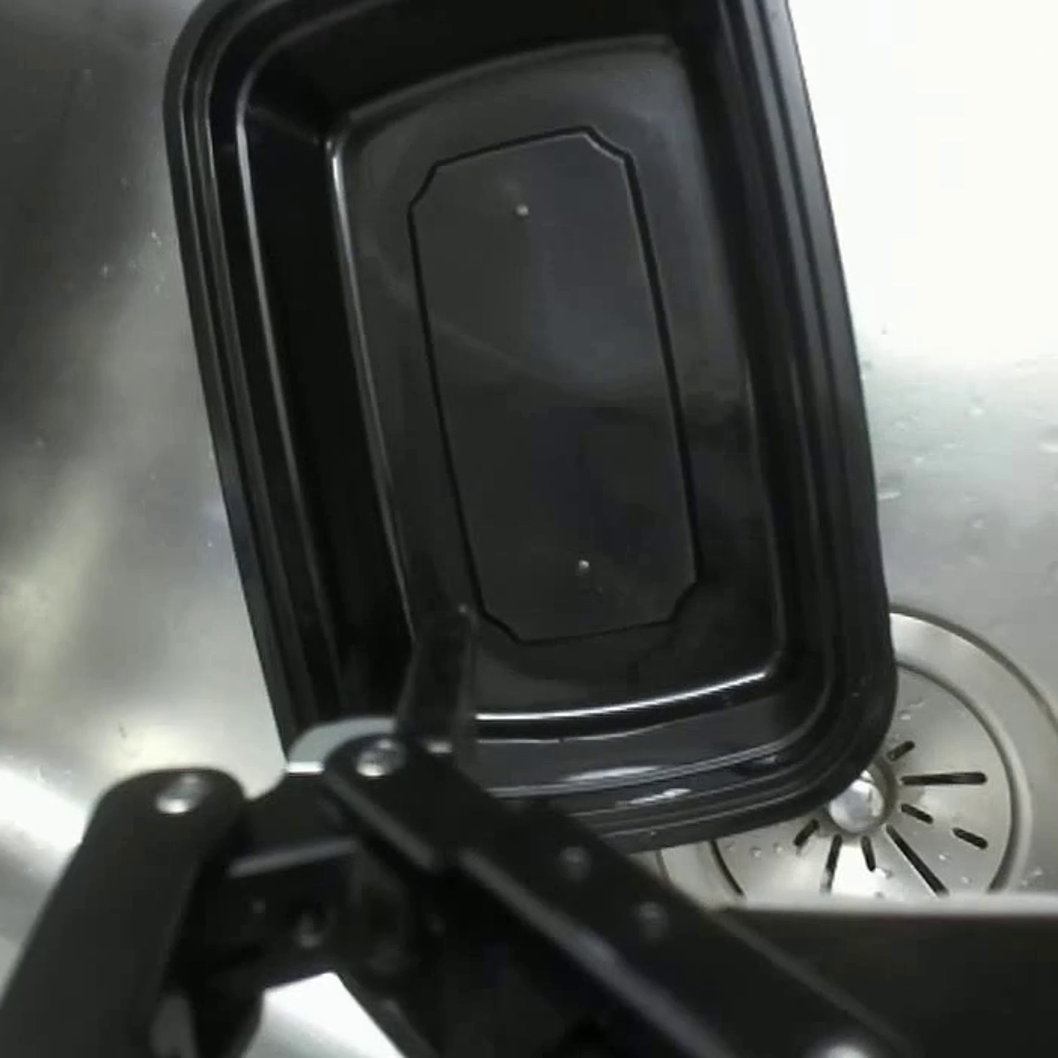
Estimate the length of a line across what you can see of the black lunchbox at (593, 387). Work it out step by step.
True size ≈ 15.7 cm
Endpoints: (216, 447), (853, 347)
Size in pixels = √((853 - 216)² + (447 - 347)²) = 645 px
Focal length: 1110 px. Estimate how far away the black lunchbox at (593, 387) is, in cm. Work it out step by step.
Depth = focal length · true size / size in pixels = 1110 · 15.7 / 645 = 27.0 cm
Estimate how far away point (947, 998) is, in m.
0.084
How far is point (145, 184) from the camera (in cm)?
31.6
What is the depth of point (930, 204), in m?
0.272
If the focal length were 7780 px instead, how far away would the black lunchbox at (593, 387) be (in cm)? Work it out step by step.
Depth = focal length · true size / size in pixels = 7780 · 15.7 / 645 = 189.4 cm
